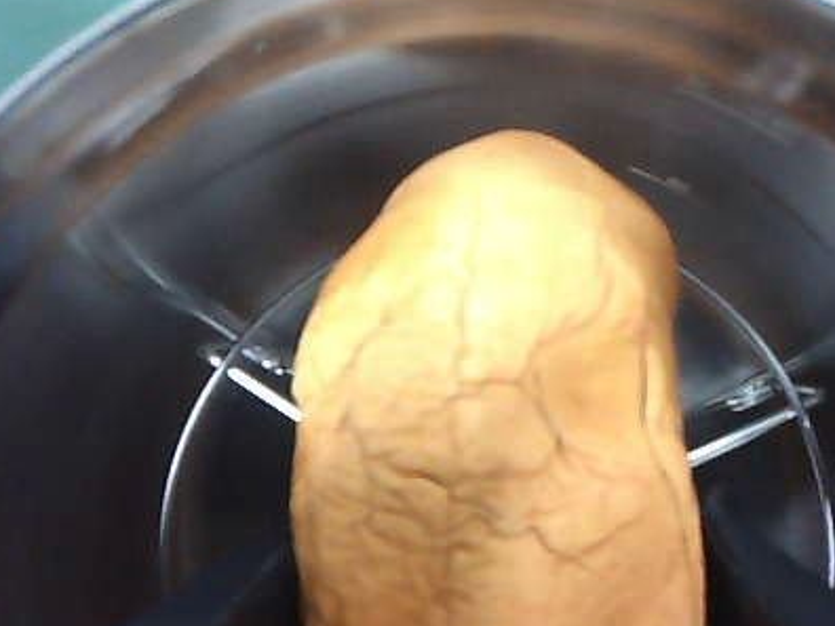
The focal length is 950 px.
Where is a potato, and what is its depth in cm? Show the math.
Pixel: (492, 477)
Endpoints: (291, 499), (684, 462)
Span in the image = sqrt((684 - 291)^2 + (499 - 462)^2) = 395 px
Real span: about 4.4 cm
Distance = focal length * real span / span in the image = 950 * 4.4 / 395 = 10.6 cm
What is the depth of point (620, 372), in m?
0.10
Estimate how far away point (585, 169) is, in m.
0.11
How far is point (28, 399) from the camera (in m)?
0.12
